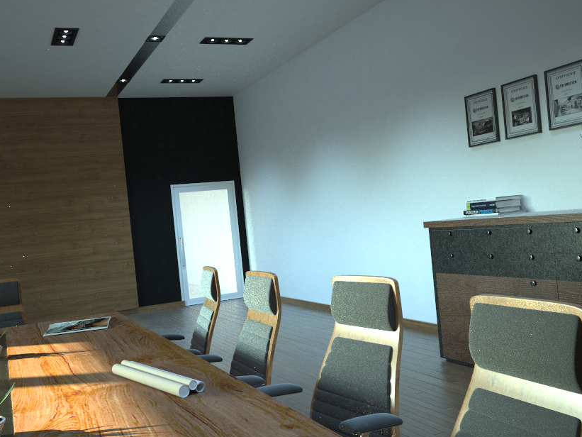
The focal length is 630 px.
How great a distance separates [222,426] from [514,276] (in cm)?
346

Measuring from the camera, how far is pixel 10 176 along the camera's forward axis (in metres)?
9.83

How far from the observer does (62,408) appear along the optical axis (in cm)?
215

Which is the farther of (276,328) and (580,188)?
(580,188)

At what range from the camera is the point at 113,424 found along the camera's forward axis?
192 cm

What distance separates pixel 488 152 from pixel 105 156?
22.2 ft

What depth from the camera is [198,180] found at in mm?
11262

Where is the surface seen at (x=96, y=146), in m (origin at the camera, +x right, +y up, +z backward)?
(-3.26, 1.21, -10.43)

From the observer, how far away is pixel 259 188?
10.9 meters

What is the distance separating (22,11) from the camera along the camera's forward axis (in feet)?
20.6

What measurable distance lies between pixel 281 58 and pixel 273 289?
6.73 meters

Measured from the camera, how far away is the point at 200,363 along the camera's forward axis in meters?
2.68

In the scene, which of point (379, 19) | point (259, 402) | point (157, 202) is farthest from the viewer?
point (157, 202)

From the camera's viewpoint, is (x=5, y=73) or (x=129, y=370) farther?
(x=5, y=73)

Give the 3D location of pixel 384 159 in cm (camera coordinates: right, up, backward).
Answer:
(109, 68, -741)

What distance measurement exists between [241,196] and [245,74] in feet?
8.11

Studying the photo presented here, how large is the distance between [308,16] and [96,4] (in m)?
2.45

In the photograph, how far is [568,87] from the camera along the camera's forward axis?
5030 millimetres

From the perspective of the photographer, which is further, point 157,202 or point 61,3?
point 157,202

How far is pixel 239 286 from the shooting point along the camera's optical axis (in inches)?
454

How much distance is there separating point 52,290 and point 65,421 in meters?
8.63

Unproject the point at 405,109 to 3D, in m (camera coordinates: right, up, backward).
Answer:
(1.25, 1.19, -6.98)

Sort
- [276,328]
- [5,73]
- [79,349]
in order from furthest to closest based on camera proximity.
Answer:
[5,73]
[79,349]
[276,328]
